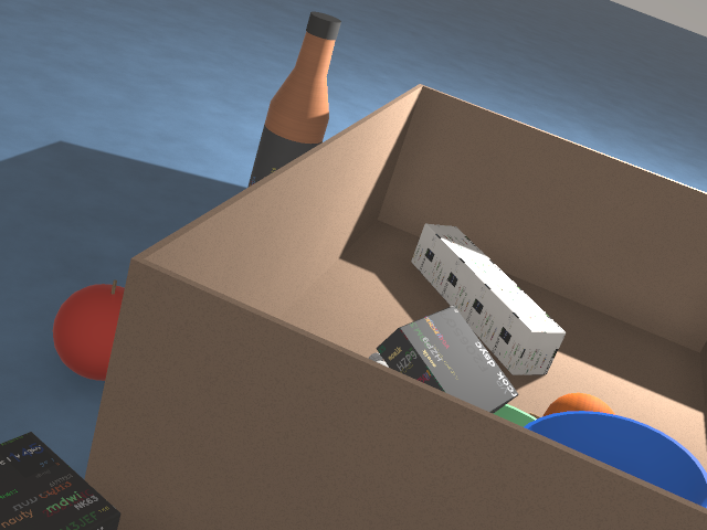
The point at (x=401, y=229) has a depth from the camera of 1039 mm.
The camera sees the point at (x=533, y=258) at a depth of 1001 mm.
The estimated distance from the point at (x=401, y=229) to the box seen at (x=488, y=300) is 223 mm.
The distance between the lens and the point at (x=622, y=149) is 1769 mm.
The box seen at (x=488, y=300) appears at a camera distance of 841 mm.
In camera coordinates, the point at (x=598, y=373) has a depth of 860 mm.
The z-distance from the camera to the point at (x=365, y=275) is 900 mm.
